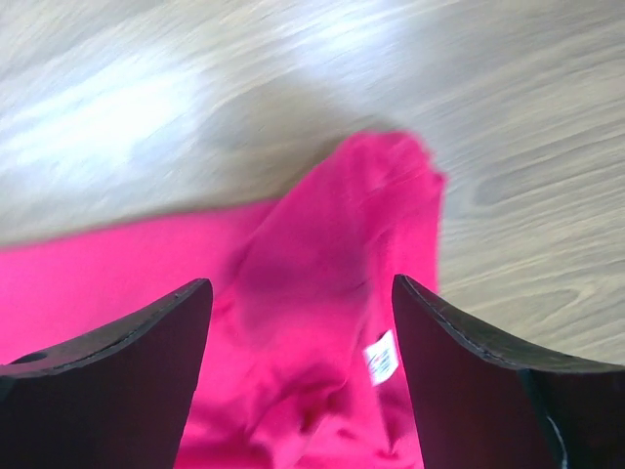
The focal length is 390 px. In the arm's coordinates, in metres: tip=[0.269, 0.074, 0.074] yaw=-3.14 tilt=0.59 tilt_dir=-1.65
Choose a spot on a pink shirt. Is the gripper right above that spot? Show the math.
Pink shirt: pixel (323, 282)
Spot straight below the gripper: (299, 256)
Offset right in the image ≈ 0.012 m
Offset up in the image ≈ -0.014 m
Image right, in the arm's axes = (cos(yaw), sin(yaw)) = (cos(-3.14), sin(-3.14)) = (-1.000, -0.002)
Image up, in the arm's axes = (-sin(yaw), cos(yaw)) = (0.002, -1.000)
Move = offset right × image right + offset up × image up = 0.012 × (-1.000, -0.002) + (-0.014) × (0.002, -1.000) = (-0.012, 0.014) m
Target = tip + move = (0.269, 0.074) + (-0.012, 0.014) = (0.257, 0.088) m
Distance to move = √((-0.012)² + 0.014²) = 0.018 m
Lined up (within 0.02 m)? 0.018 < 0.02, so yes
